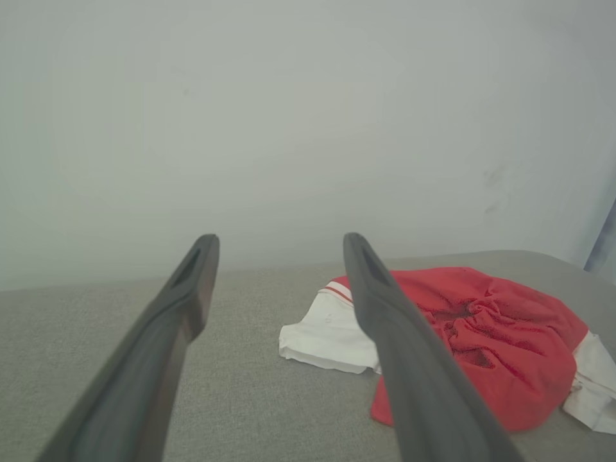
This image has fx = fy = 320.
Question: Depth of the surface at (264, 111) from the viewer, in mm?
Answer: About 572 mm

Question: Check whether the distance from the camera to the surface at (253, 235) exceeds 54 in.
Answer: Nope

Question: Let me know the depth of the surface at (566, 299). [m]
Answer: About 0.471 m

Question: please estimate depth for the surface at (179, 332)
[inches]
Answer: About 2.9 in

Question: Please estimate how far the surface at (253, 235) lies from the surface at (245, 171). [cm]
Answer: About 13.7 cm

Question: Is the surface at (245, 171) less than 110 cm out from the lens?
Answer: Yep

